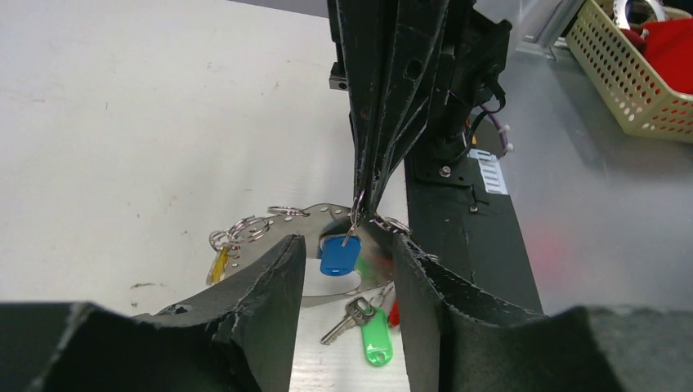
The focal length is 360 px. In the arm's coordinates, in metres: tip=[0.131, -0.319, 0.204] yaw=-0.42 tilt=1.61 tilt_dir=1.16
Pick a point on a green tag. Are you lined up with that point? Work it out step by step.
Green tag: pixel (376, 330)
Where the gripper would land if it went straight down: (310, 369)
Error right in the picture ~ 0.052 m
Error up in the picture ~ 0.032 m
Picture right, in the arm's axes = (cos(yaw), sin(yaw)) = (cos(-0.42), sin(-0.42)) = (0.913, -0.408)
Picture up, in the arm's axes = (-sin(yaw), cos(yaw)) = (0.408, 0.913)
Move = error right * picture right + error up * picture up = 0.052 * (0.913, -0.408) + 0.032 * (0.408, 0.913) = (0.061, 0.008) m
Target = tip + move = (0.131, -0.319) + (0.061, 0.008) = (0.192, -0.311) m
Distance to move = sqrt(0.061**2 + 0.008**2) = 0.062 m
Lined up (within 0.02 m)? 0.062 >= 0.02, so no
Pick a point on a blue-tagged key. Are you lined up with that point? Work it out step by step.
Blue-tagged key: pixel (340, 256)
Where the gripper would land if it went straight down: (310, 369)
Error right in the picture ~ 0.005 m
Error up in the picture ~ 0.030 m
Picture right, in the arm's axes = (cos(yaw), sin(yaw)) = (cos(-0.42), sin(-0.42)) = (0.913, -0.408)
Picture up, in the arm's axes = (-sin(yaw), cos(yaw)) = (0.408, 0.913)
Move = error right * picture right + error up * picture up = 0.005 * (0.913, -0.408) + 0.030 * (0.408, 0.913) = (0.017, 0.025) m
Target = tip + move = (0.131, -0.319) + (0.017, 0.025) = (0.148, -0.294) m
Distance to move = sqrt(0.017**2 + 0.025**2) = 0.030 m
Lined up (within 0.02 m)? 0.030 >= 0.02, so no
